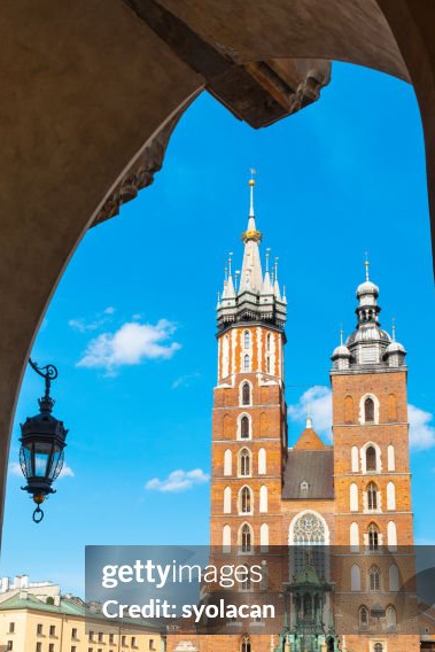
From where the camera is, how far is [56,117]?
20.1 ft

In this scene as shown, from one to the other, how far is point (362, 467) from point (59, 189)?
7540 centimetres

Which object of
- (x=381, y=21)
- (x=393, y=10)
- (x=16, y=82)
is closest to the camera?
(x=393, y=10)

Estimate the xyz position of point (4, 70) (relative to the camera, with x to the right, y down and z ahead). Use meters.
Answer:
(-1.30, -1.54, 5.73)

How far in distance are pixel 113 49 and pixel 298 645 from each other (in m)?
69.2

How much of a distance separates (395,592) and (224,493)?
1599 cm

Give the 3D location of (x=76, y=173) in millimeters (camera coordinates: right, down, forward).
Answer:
(-967, -1034, 6435)

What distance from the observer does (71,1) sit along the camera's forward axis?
18.3 feet

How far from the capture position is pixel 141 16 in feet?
19.0

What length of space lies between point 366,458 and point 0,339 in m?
75.4

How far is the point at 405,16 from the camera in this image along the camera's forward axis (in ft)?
10.5

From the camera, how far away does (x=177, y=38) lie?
5.92 metres

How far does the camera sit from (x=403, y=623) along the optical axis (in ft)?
234

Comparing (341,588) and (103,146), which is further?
(341,588)

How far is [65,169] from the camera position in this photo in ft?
20.9

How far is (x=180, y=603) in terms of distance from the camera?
247 feet

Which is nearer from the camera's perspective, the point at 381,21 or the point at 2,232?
the point at 381,21

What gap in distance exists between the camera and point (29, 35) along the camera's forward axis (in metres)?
5.65

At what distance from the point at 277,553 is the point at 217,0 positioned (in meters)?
73.5

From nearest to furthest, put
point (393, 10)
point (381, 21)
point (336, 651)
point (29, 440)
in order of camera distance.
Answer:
point (393, 10) < point (381, 21) < point (29, 440) < point (336, 651)

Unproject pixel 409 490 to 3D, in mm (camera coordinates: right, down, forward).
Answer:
(15872, 13697, 77770)

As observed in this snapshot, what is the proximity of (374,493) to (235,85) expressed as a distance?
245 feet

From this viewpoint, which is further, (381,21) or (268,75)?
(268,75)
